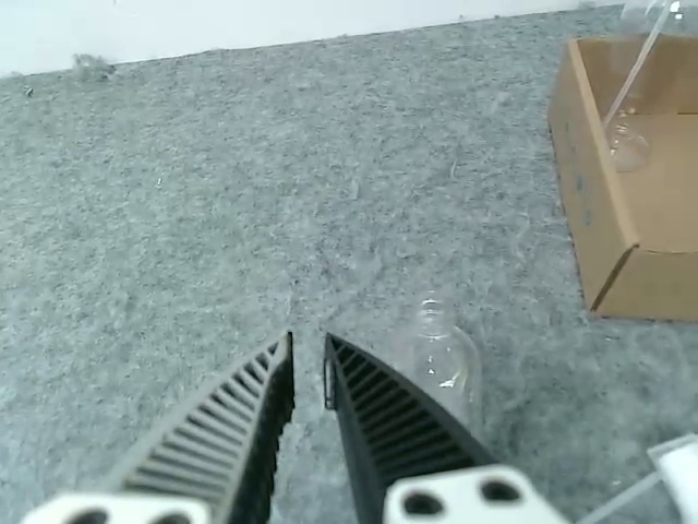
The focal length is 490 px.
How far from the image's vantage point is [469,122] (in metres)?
0.379

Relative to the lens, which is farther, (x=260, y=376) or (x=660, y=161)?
(x=660, y=161)

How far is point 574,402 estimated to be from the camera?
237 mm

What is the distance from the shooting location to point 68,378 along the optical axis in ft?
0.940

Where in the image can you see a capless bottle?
[443, 356]

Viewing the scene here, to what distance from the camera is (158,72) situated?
46.0cm

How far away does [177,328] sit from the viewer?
0.986 ft

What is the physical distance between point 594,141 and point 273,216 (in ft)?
0.669

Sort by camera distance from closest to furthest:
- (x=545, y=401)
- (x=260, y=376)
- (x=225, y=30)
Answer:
(x=260, y=376)
(x=545, y=401)
(x=225, y=30)

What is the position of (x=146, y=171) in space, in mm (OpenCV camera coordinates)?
(-157, -74, 384)

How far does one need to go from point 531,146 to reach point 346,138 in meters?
0.137

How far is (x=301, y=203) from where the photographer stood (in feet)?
1.136

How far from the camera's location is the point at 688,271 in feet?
0.716

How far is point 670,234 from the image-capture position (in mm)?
295

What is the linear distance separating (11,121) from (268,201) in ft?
0.918

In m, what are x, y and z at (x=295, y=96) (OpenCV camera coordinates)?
(-0.045, -0.143, 0.415)

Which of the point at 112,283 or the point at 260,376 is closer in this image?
the point at 260,376

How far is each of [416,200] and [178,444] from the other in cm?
27.0
